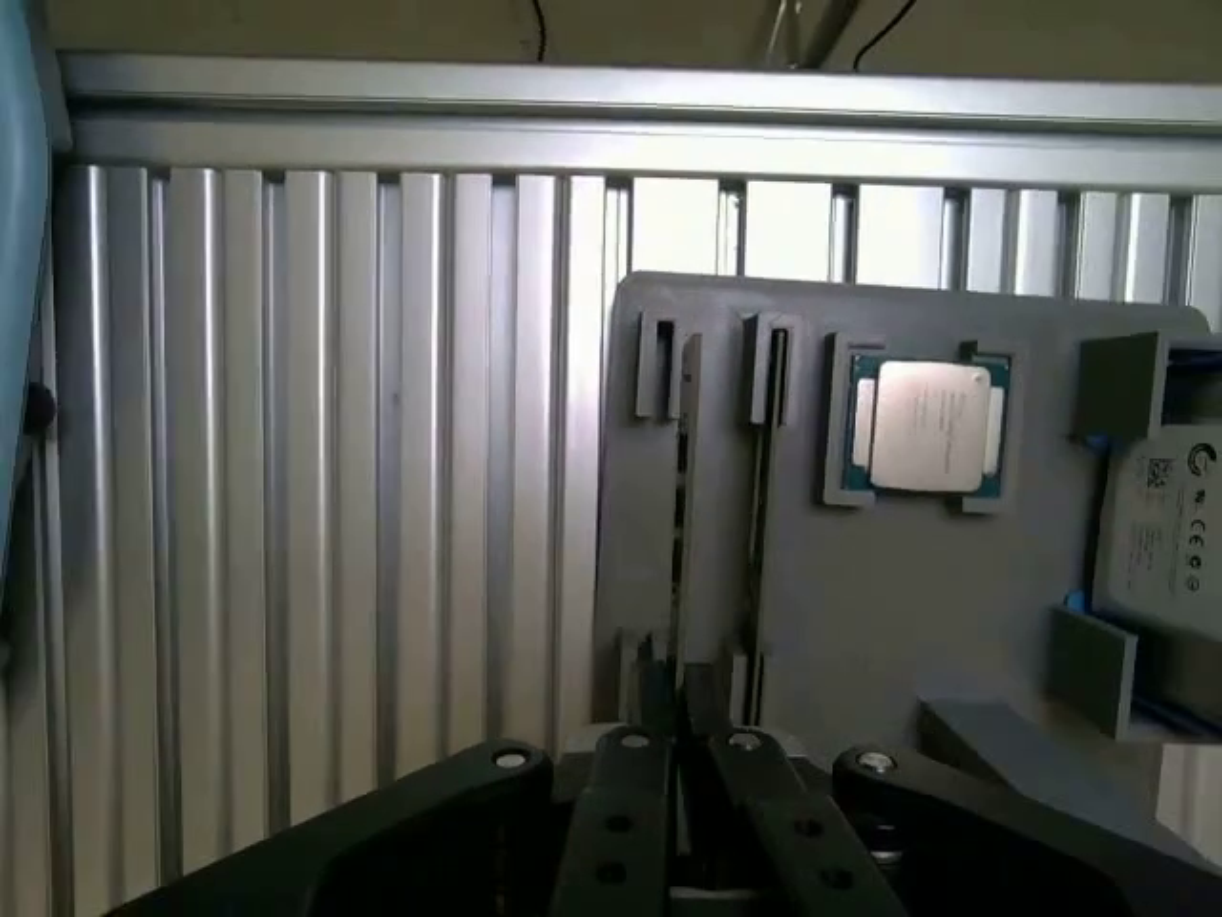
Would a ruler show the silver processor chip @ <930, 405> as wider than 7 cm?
nope
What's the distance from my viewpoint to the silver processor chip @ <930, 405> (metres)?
Depth: 0.243 m.
